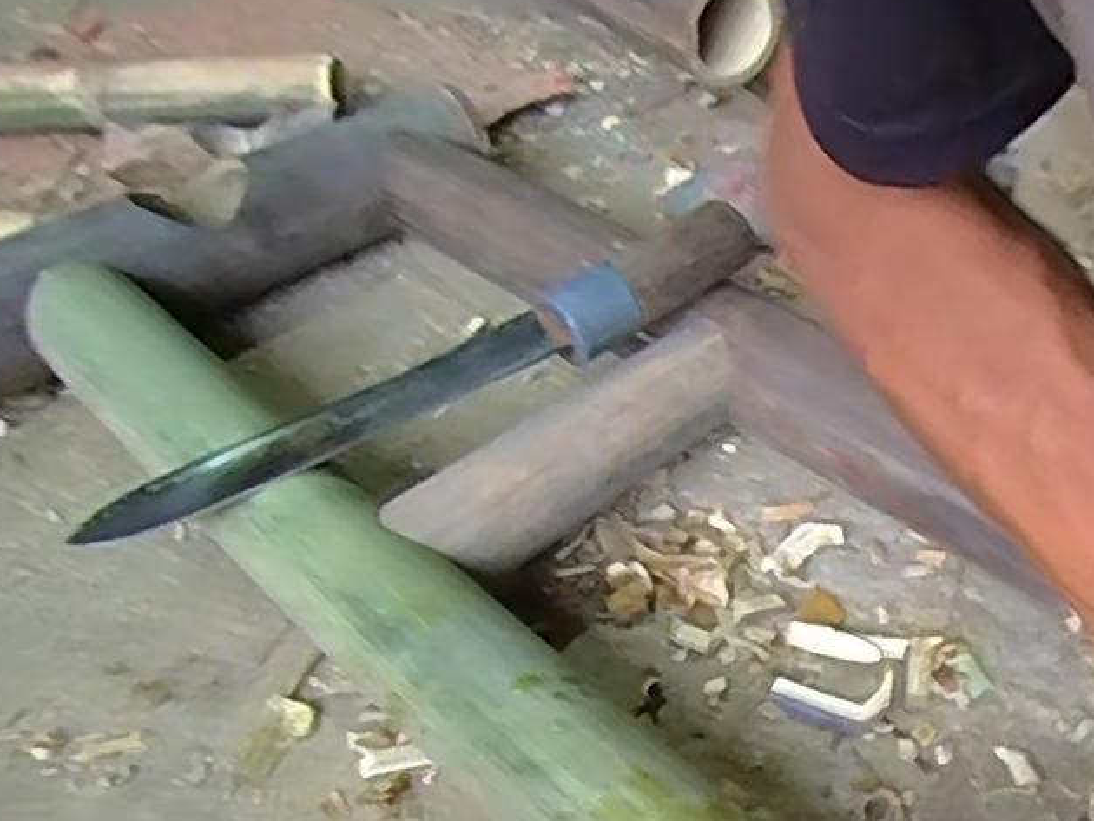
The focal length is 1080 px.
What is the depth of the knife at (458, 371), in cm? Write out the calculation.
Edges: (81, 542), (744, 214)
Actual size across the line of sight ≈ 33.5 cm
Size in the image = √((744 - 81)² + (542 - 214)²) = 740 px
Depth = focal length · actual size / size in the image = 1080 · 33.5 / 740 = 48.9 cm
